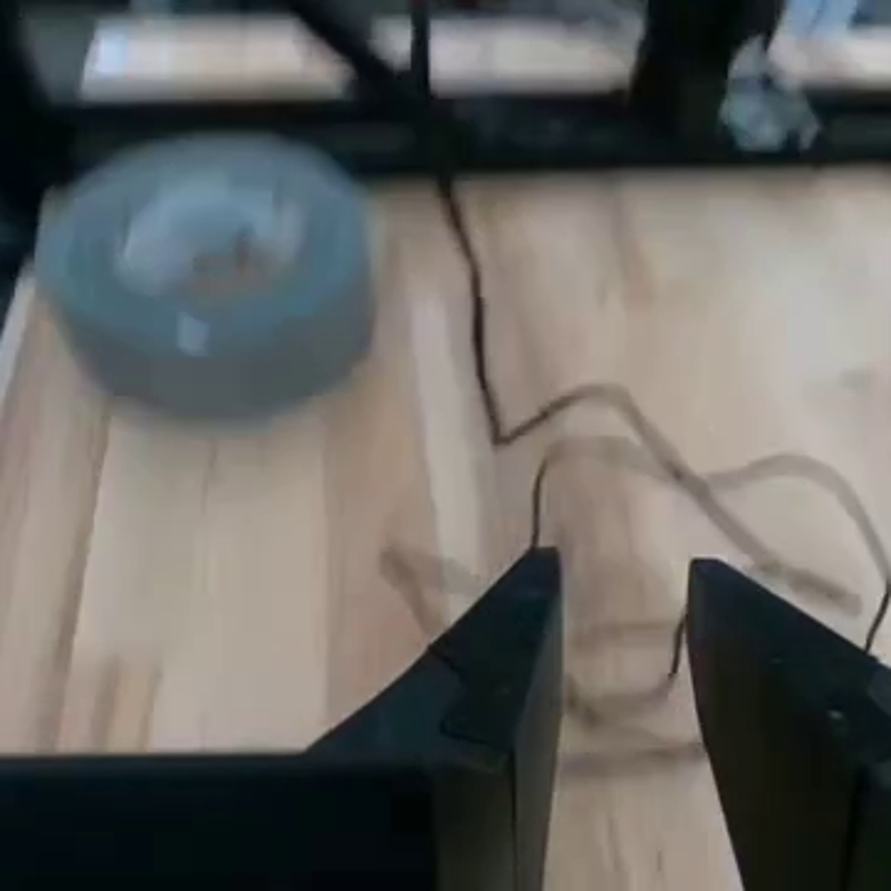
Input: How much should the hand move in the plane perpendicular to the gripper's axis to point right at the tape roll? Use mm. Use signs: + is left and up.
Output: +180, +1
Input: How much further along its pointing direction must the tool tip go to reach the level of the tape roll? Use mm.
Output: 297
